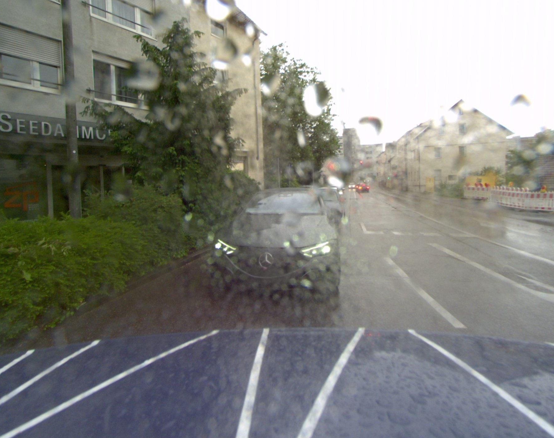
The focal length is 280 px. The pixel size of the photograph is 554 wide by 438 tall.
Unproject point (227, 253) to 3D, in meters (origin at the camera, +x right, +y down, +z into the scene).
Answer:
(-0.68, 0.46, 3.94)

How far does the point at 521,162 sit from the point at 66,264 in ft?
312

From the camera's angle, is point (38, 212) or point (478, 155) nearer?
point (38, 212)

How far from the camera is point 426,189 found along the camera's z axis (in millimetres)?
37717

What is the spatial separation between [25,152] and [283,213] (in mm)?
8746

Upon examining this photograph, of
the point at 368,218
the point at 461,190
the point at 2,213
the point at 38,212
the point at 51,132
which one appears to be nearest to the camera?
the point at 51,132

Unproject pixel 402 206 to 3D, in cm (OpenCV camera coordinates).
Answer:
(867, -93, 1992)

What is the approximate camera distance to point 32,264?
3136 millimetres

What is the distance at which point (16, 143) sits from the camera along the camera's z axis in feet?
22.7

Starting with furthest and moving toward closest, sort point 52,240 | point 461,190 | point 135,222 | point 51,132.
point 461,190 → point 51,132 → point 135,222 → point 52,240

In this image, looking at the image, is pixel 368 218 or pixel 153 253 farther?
pixel 368 218

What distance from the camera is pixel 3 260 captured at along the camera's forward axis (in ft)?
9.36

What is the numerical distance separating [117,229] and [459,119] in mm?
42040

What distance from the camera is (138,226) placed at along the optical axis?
17.1 ft

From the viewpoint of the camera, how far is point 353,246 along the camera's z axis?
785cm

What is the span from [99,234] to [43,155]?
7.31 m

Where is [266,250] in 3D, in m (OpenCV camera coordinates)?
(-0.14, 0.41, 3.89)

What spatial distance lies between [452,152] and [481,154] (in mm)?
3160

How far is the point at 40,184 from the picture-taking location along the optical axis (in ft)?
31.5

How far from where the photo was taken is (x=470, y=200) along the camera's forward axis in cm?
2316

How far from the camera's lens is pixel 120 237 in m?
4.53

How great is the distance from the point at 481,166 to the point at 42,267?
43.7 metres

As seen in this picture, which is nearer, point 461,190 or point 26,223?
point 26,223
